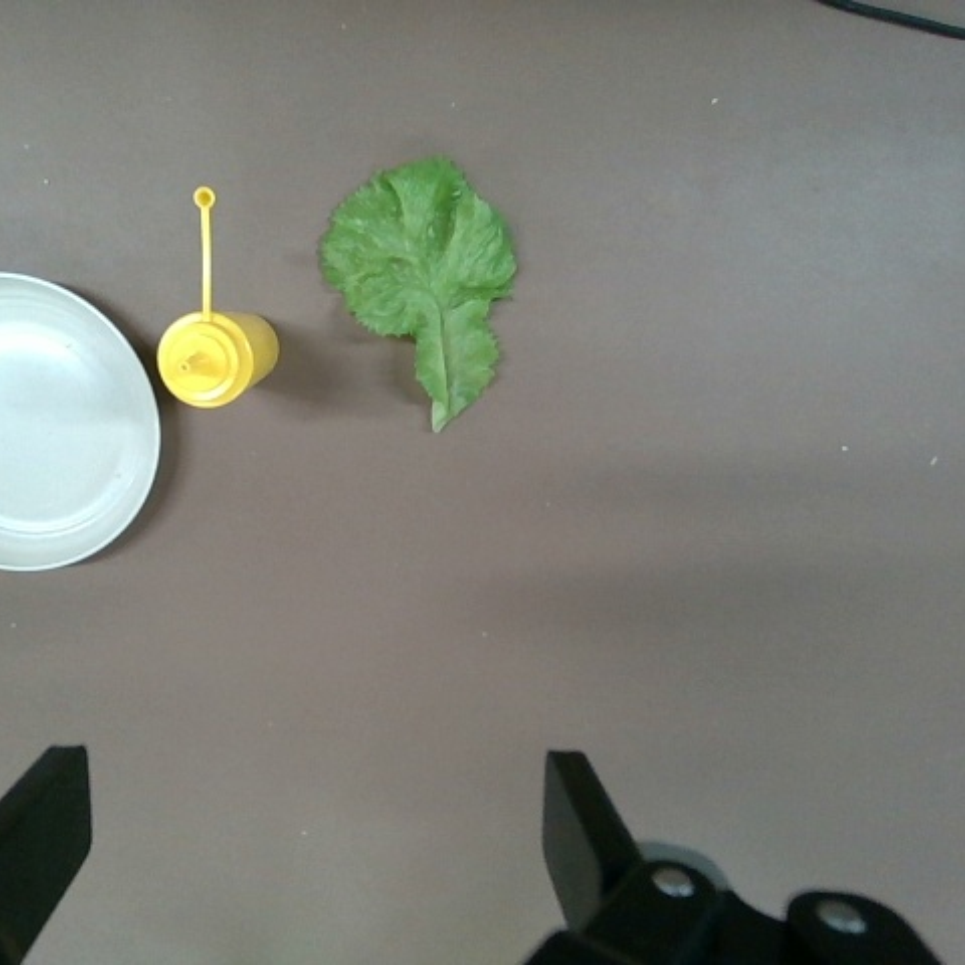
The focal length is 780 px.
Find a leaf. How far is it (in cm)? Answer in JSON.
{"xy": [417, 252], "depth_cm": 49.7}
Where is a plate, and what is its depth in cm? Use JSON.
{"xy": [11, 421], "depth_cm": 52.8}
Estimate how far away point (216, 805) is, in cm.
59.7
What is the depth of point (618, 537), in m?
0.552
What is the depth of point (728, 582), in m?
0.559
